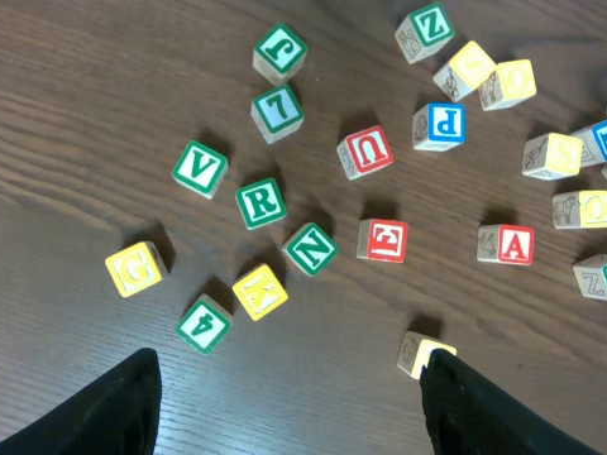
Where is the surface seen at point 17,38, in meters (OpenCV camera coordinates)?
(-0.220, -0.145, 0.304)

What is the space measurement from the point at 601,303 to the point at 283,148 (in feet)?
1.016

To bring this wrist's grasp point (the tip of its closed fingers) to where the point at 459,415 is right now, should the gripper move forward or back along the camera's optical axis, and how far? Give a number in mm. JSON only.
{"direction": "back", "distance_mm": 18}

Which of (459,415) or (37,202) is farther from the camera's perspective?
(37,202)

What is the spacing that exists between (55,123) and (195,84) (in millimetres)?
111

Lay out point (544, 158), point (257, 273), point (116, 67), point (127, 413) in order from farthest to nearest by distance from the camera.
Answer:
point (544, 158) > point (116, 67) > point (257, 273) > point (127, 413)

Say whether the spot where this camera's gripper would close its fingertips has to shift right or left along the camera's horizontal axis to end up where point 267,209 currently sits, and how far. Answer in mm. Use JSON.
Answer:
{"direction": "left", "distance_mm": 22}

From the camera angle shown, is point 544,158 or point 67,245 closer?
point 67,245

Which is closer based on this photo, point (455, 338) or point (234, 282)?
point (234, 282)

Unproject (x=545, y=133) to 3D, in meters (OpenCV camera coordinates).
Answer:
(0.213, -0.083, 0.368)

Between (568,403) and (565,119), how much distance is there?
249 mm

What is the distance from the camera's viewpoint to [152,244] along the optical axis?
0.299 m

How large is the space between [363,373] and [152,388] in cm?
26.9

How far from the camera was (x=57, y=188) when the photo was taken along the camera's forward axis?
30.4cm

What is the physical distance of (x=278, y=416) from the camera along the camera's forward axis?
32.1cm

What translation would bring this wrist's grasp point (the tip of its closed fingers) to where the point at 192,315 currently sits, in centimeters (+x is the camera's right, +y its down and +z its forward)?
(-7.3, 2.8, 19.0)

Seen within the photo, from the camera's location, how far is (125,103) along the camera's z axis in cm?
31.4

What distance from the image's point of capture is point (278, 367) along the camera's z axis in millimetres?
323

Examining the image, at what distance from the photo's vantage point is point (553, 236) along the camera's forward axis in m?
0.364

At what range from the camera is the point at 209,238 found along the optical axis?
31.9cm

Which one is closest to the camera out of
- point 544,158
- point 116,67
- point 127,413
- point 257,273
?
point 127,413

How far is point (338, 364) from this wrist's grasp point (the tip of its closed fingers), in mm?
249

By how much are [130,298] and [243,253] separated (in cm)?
9.2

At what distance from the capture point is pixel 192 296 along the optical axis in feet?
1.034

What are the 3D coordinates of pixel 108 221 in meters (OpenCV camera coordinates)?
(-0.150, -0.004, 0.308)

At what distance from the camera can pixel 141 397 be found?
8.2 cm

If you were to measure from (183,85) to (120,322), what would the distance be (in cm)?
19.1
